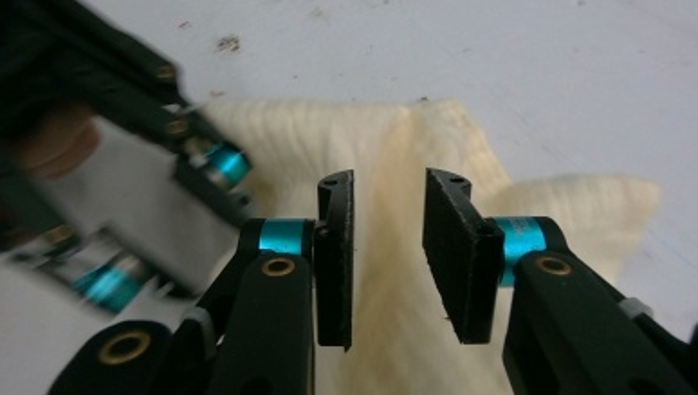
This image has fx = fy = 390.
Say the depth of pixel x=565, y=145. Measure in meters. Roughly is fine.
Pixel x=565, y=145 sits about 0.21 meters away.
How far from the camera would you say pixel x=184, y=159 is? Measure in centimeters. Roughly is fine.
I'd estimate 15 centimeters.
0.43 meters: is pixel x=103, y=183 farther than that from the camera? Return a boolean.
false
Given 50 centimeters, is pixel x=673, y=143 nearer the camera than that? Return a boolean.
true
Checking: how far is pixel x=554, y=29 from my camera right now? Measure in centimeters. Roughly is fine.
It's roughly 27 centimeters from the lens.
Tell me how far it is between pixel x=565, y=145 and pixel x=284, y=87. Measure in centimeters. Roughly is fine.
Close to 17 centimeters.
